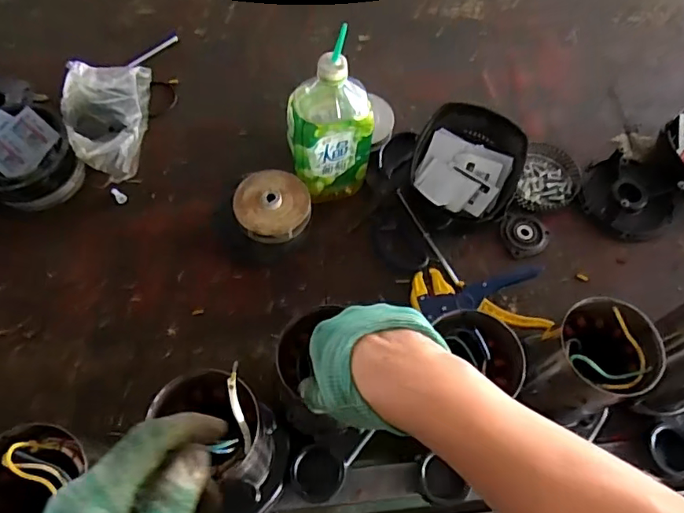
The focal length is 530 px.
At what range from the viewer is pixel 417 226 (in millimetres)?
704

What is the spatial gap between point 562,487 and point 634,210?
546mm

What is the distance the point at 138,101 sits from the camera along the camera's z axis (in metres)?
0.774

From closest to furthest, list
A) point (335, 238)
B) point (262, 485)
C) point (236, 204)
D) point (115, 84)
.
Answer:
1. point (262, 485)
2. point (236, 204)
3. point (335, 238)
4. point (115, 84)

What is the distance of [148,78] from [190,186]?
213 millimetres

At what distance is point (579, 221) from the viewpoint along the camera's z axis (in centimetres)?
72.0

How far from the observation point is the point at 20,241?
0.683 meters

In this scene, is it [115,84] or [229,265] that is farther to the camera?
[115,84]

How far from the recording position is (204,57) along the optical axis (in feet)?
2.743

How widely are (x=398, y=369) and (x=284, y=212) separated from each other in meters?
0.330

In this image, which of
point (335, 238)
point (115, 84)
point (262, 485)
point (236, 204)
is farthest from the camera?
point (115, 84)

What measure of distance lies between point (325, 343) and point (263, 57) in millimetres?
595

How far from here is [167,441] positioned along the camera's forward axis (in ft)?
0.976

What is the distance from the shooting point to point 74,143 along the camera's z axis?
2.216ft

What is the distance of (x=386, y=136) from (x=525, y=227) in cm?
22.8

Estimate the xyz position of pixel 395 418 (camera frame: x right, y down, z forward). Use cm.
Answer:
(3.4, 10.2, 33.1)

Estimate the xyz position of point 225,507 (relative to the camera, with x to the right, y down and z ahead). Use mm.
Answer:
(-115, 247, 519)

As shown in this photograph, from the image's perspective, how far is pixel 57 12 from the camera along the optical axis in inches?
33.64

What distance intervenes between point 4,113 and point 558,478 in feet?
2.468

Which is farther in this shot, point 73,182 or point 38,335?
point 73,182

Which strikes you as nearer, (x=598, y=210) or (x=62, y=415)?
(x=62, y=415)

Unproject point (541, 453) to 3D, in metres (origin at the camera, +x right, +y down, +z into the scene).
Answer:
(0.110, 0.109, 0.291)

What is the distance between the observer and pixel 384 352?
35.7 centimetres
